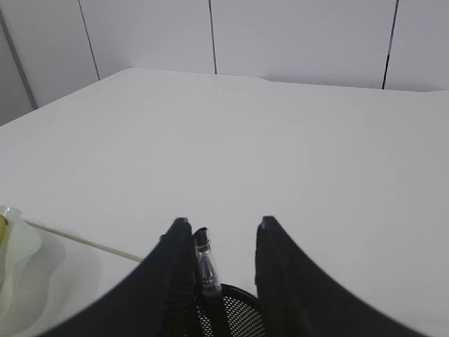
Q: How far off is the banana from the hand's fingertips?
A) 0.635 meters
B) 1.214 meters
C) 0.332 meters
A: C
